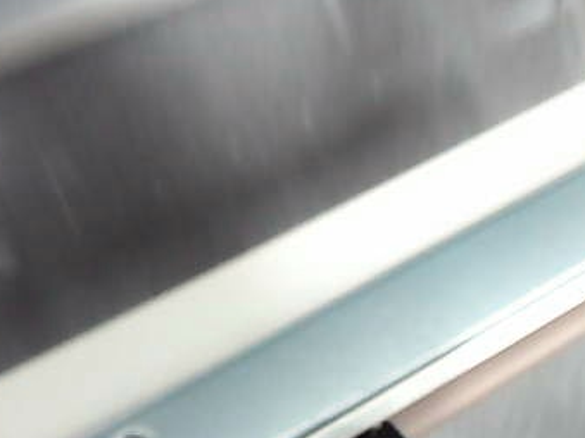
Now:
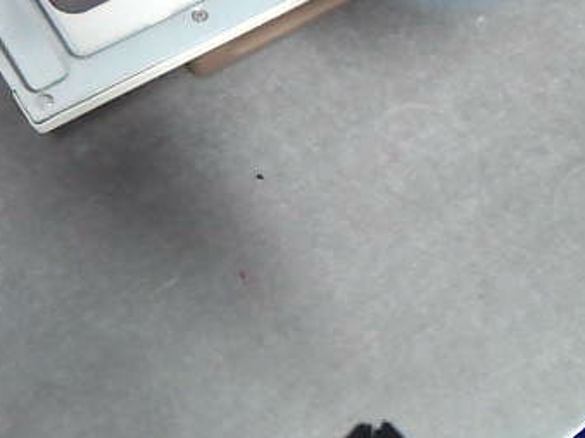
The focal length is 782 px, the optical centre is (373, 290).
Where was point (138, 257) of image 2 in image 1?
out of view
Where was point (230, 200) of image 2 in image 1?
out of view
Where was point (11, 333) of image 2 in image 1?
out of view
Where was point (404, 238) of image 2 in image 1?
out of view
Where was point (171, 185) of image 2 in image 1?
out of view
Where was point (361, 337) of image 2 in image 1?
out of view
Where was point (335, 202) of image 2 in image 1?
out of view
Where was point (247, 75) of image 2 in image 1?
out of view
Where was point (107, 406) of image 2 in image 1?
out of view
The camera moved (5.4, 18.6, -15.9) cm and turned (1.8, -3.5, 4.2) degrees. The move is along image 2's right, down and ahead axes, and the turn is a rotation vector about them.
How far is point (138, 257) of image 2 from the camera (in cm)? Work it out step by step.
Same point in image 1: out of view, so can't triangulate
Estimated depth ≈ 35.9 cm
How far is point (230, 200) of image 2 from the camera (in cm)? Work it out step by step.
Same point in image 1: out of view, so can't triangulate
Estimated depth ≈ 37.1 cm
